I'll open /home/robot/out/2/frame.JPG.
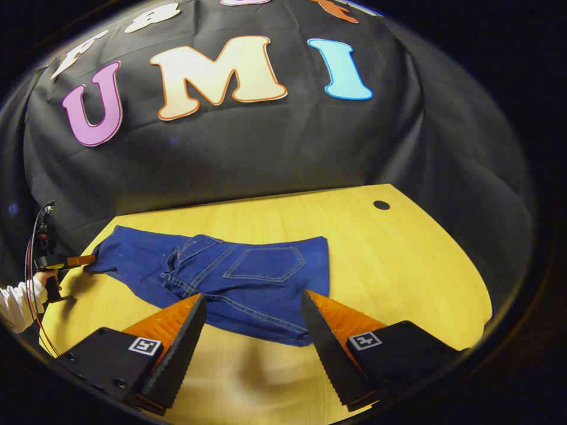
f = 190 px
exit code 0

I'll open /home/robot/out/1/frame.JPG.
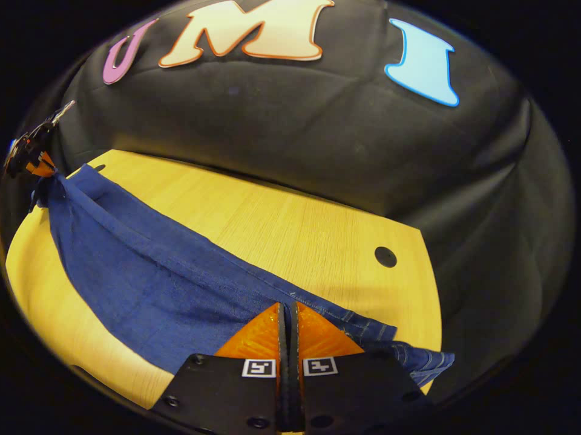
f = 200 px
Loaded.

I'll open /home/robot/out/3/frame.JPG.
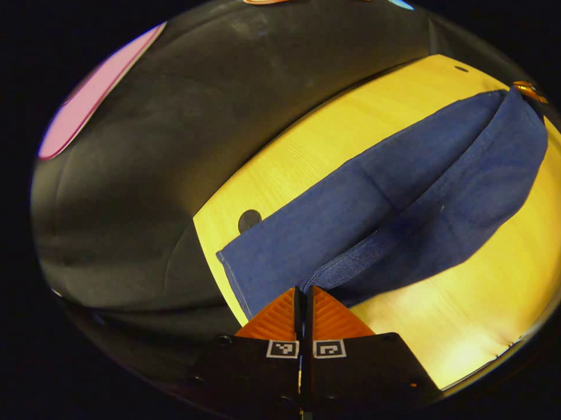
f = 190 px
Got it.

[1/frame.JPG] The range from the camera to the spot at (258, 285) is 24.5 cm.
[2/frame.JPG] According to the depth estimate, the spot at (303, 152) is 54.0 cm from the camera.
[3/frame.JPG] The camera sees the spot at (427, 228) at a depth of 16.4 cm.
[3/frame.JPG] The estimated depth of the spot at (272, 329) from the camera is 8.1 cm.
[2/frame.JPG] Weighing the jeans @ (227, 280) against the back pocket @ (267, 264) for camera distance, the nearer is the jeans.
